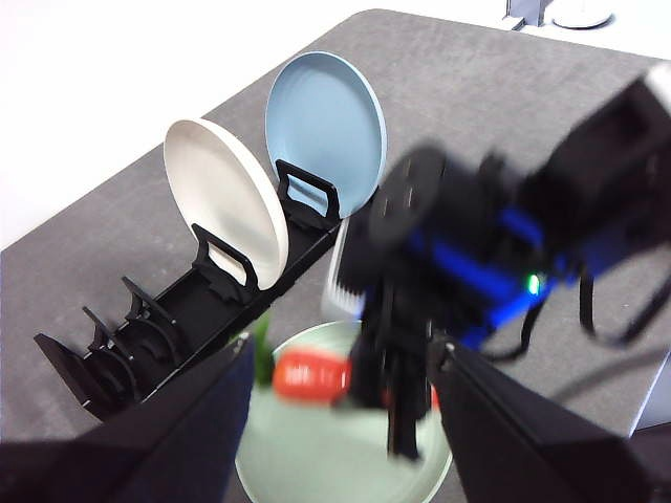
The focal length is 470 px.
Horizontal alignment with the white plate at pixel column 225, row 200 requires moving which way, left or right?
Left.
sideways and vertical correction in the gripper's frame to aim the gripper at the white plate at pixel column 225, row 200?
Left: 13.6 centimeters, down: 6.6 centimeters.
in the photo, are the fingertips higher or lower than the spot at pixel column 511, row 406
Higher.
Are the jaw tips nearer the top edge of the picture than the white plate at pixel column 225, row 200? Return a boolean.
False.
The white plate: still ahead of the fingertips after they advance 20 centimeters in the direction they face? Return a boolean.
True
